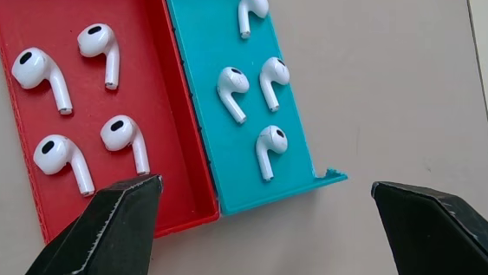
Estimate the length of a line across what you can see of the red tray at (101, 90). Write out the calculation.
Physical span ≈ 7.5 cm
Opposite edges: (14, 111), (182, 71)
Apparent span = √((182 − 14)² + (111 − 71)²) = 173 px
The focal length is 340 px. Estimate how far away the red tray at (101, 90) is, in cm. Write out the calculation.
Distance from the camera = focal length × physical span ÷ apparent span = 340 × 7.5 ÷ 173 = 14.7 cm
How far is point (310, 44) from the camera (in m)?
0.218
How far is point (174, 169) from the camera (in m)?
0.169
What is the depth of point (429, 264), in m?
0.077
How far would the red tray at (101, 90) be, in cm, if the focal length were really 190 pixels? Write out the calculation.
Distance from the camera = focal length × physical span ÷ apparent span = 190 × 7.5 ÷ 173 = 8.2 cm
